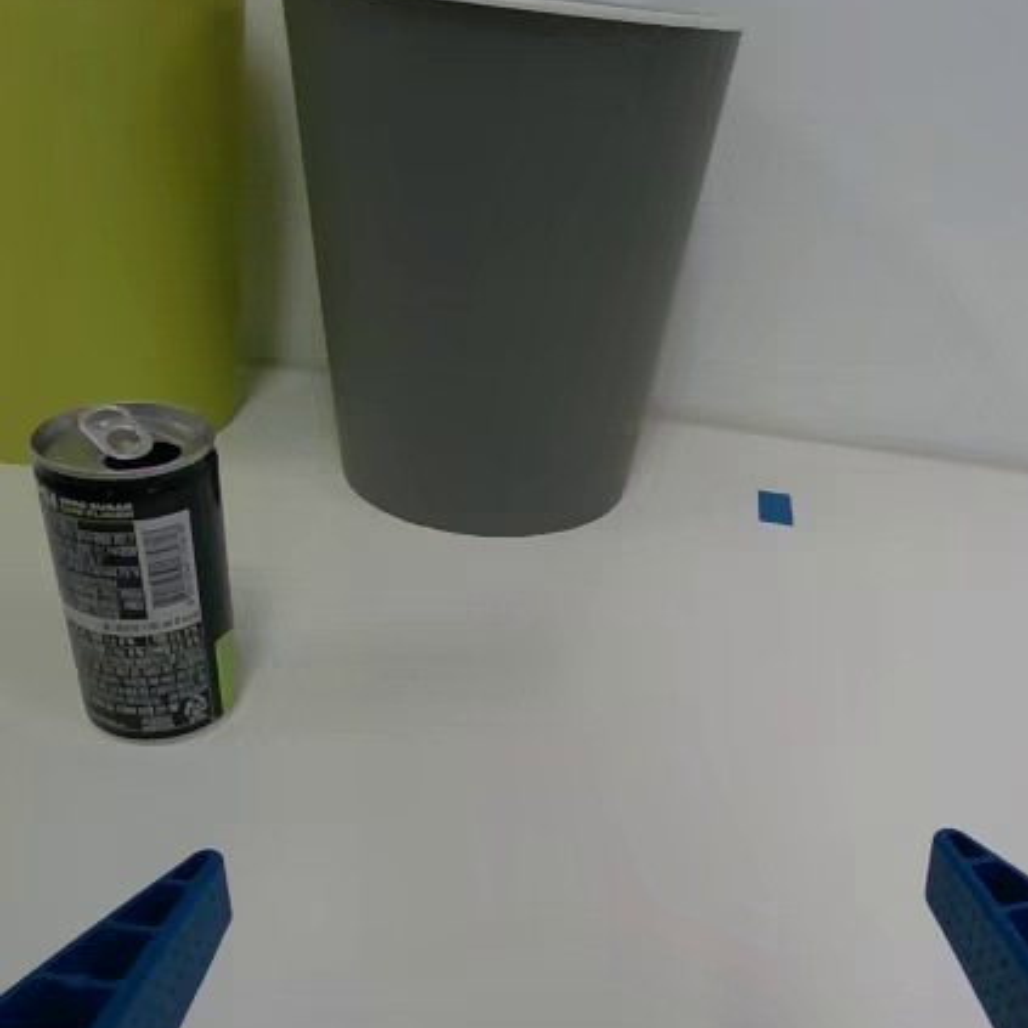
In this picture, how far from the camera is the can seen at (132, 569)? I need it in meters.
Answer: Its depth is about 0.284 m.
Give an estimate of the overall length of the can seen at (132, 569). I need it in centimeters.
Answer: It's about 11.0 cm long.
